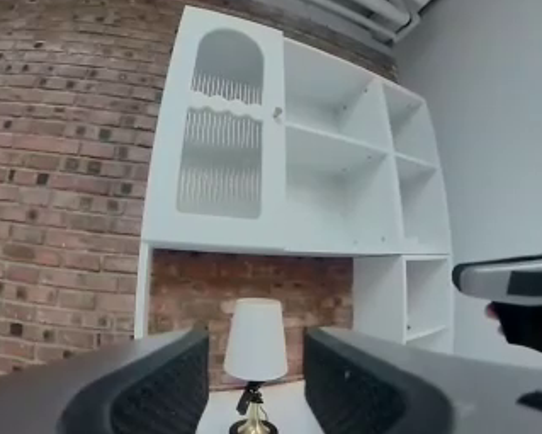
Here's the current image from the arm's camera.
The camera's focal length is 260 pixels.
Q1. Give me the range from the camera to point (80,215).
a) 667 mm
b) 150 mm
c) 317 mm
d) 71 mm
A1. a

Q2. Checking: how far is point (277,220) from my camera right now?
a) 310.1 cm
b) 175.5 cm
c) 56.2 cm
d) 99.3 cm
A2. c

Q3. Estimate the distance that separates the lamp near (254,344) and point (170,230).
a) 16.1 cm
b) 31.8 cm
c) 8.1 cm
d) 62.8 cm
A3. b

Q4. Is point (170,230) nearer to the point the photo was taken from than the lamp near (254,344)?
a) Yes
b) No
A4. a

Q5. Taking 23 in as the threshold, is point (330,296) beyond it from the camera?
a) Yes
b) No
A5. a

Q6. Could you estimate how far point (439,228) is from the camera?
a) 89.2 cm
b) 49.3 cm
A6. a

